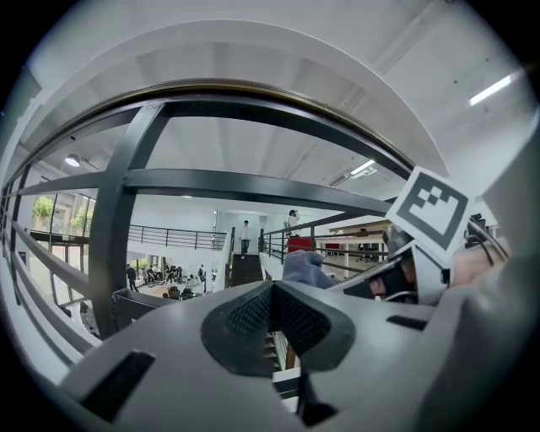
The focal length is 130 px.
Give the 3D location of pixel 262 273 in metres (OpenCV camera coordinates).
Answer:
(-0.411, 2.293, 4.930)

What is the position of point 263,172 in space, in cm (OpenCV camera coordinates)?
(-41.2, -201.0, 549.0)

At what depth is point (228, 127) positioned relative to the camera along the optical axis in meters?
3.101

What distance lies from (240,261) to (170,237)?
145.52 inches

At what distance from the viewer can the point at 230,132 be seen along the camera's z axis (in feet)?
10.754

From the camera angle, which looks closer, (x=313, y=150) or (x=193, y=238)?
(x=313, y=150)

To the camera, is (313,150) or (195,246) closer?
(313,150)

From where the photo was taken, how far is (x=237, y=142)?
3707 millimetres

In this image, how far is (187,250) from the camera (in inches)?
207.69

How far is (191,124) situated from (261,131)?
2061mm

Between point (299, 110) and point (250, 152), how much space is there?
15.055 ft

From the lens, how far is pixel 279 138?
137.87 inches

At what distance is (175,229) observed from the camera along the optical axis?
5268 mm

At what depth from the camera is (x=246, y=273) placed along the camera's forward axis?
15.762 feet

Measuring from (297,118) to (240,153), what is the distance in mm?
4742

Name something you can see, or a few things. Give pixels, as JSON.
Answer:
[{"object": "cloth", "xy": [305, 269]}]

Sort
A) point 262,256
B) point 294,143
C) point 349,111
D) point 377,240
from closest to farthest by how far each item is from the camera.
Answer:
point 377,240
point 349,111
point 294,143
point 262,256

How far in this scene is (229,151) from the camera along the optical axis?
4154 millimetres
